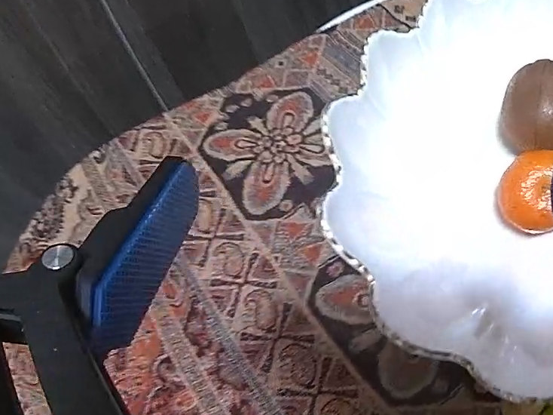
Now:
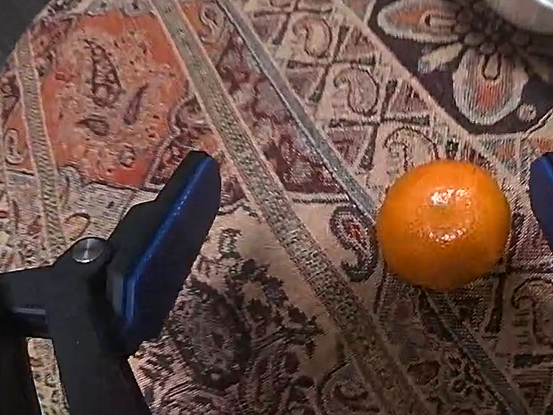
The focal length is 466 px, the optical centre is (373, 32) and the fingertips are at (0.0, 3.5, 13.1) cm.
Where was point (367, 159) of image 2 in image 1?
out of view
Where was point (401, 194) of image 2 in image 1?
out of view
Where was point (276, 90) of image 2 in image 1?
[234, 361]
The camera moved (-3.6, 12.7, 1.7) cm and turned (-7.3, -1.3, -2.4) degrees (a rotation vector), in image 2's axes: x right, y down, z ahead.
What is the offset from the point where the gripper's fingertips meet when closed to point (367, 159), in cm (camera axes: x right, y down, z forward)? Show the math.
Match in image 1: out of view, so can't triangulate
Depth by eye ≈ 18.8 cm
Right of the camera ≈ -0.3 cm
Down from the camera ≈ 5.3 cm
Offset = (right, down, depth) - fingertips = (-0.3, 5.3, 18.8) - (0.0, 3.5, 13.1) = (-0.3, 1.8, 5.7) cm
Between the fingers? no
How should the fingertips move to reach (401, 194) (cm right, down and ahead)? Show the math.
Match in image 1: out of view, so can't triangulate
Depth by eye ≈ 14.6 cm
Right of the camera ≈ 0.9 cm
Down from the camera ≈ 5.3 cm
Offset = (right, down, depth) - fingertips = (0.9, 5.3, 14.6) - (0.0, 3.5, 13.1) = (0.9, 1.8, 1.5) cm
Between the fingers? no
